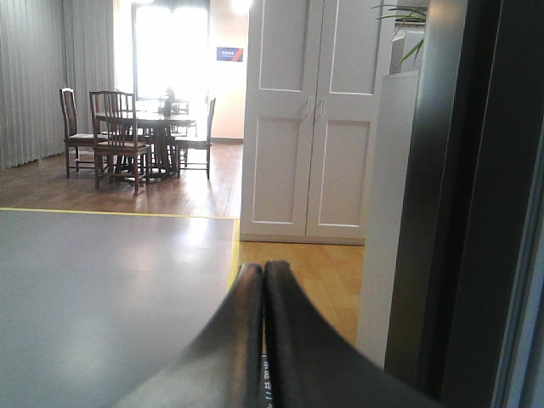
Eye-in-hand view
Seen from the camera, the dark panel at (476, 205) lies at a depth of 30 cm.
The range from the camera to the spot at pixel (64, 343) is 181 cm.
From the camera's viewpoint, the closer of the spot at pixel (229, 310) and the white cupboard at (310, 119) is the spot at pixel (229, 310).
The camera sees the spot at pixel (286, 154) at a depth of 310 cm.
